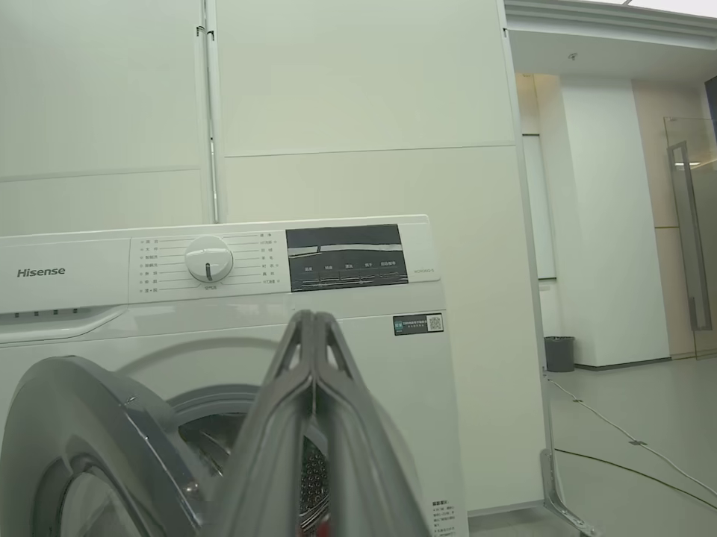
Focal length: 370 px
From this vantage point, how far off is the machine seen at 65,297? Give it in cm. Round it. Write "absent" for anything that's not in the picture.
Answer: 37
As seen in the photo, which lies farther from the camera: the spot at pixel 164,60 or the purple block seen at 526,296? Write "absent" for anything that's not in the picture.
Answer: absent
